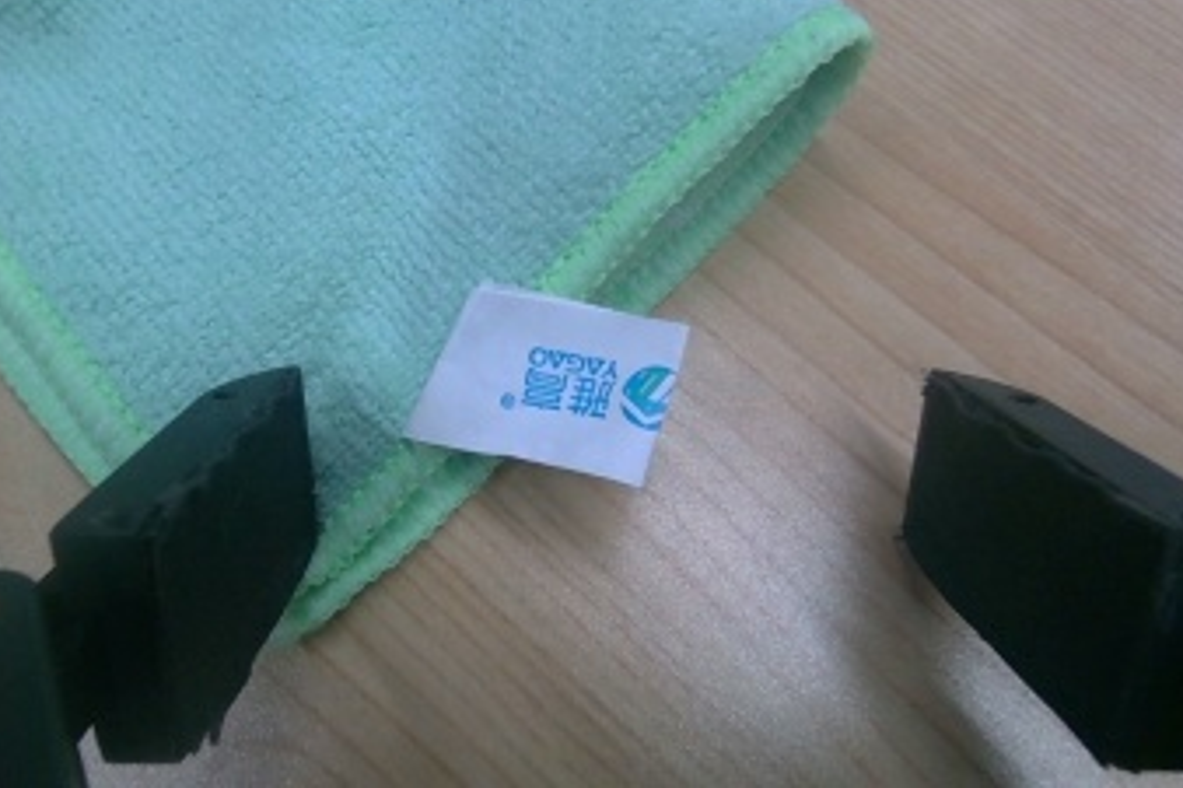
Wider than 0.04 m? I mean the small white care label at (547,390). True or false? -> false
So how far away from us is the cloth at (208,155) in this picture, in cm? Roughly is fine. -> 10 cm, roughly.
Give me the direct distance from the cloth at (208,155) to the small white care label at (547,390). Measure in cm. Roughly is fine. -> Best guess: 6 cm.
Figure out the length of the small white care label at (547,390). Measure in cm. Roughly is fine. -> 3 cm end to end.
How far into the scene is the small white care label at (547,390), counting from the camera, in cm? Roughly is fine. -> It's about 9 cm away.
